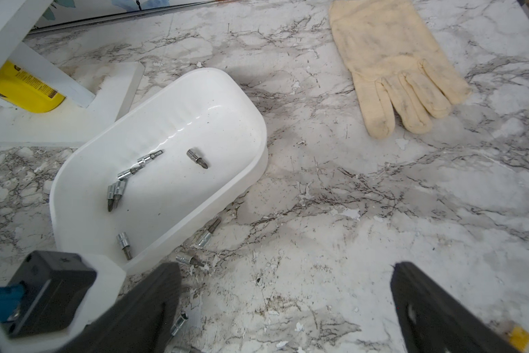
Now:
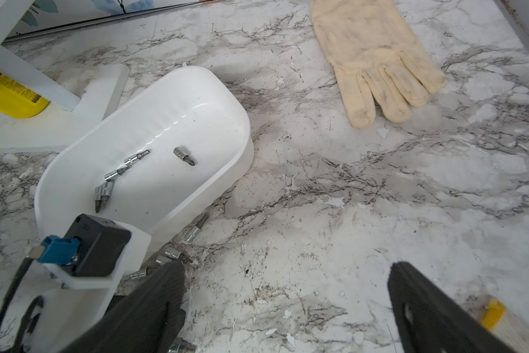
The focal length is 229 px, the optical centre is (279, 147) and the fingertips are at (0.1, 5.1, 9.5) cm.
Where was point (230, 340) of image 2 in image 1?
[240, 350]
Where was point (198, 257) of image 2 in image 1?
[209, 262]
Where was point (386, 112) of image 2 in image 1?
[405, 122]
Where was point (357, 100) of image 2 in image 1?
[375, 108]
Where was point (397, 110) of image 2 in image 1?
[418, 121]
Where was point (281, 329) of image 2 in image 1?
[292, 342]
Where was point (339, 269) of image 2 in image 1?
[354, 284]
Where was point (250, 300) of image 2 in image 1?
[261, 310]
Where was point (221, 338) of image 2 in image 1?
[230, 347]
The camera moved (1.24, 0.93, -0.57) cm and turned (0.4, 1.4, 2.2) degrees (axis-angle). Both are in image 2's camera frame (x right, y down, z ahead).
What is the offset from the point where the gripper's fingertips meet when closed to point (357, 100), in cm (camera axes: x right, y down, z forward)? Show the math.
Match in image 1: (375, 108)
Lens distortion: small, but non-square pixels can throw off triangulation
Estimated depth ≈ 30.8 cm
Right of the camera ≈ 10.4 cm
Down from the camera ≈ -5.9 cm
Offset = (right, down, depth) - fingertips = (10.4, -5.9, 30.8) - (0.1, 5.1, 9.5) = (10.3, -11.0, 21.3) cm
If I closed now, would that point be between the fingertips? no
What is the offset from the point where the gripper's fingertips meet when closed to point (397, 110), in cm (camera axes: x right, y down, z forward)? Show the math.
Match in image 1: (418, 121)
Lens distortion: small
With the camera's turn undone = (418, 121) rotated by (-0.4, -1.4, -2.2) degrees = (409, 118)
Disparity in x = 409 - 397 = 12 px
Pixels from centre = 409 - 279 = 130 px
Depth = (focal length · move right - pixels from centre · move ahead) / disparity = (229 · 1.24 - 130 · (-0.57)) / 12 = (283.96 - (-74.1)) / 12 = 358.06 / 12 = 29.8 cm
Right of the camera ≈ 15.4 cm
Down from the camera ≈ -4.4 cm
Offset = (right, down, depth) - fingertips = (15.4, -4.4, 29.8) - (0.1, 5.1, 9.5) = (15.3, -9.5, 20.3) cm
If I closed now, would that point be between the fingertips? no
